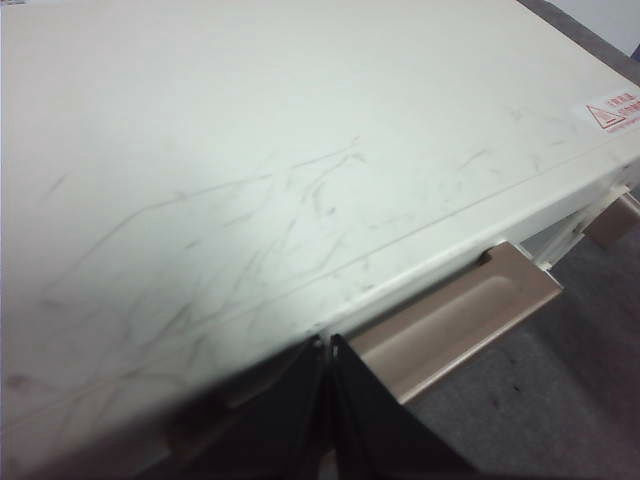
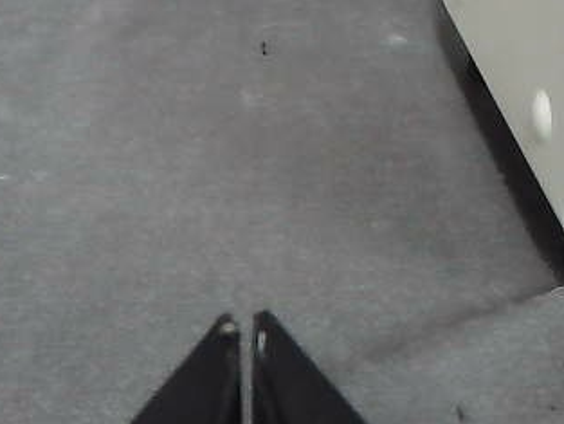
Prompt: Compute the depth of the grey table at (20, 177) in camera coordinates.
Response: 35.8 cm

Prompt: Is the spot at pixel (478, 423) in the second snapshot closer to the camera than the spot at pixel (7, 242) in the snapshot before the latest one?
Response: no

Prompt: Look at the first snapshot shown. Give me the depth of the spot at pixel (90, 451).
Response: 10.2 cm

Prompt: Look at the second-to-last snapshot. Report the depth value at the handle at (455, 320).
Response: 14.6 cm

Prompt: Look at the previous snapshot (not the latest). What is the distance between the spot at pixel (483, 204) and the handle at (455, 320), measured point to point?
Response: 4.6 cm

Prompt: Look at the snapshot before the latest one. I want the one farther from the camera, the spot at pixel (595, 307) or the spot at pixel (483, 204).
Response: the spot at pixel (595, 307)

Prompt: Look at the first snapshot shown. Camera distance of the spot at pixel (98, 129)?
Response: 15.7 cm

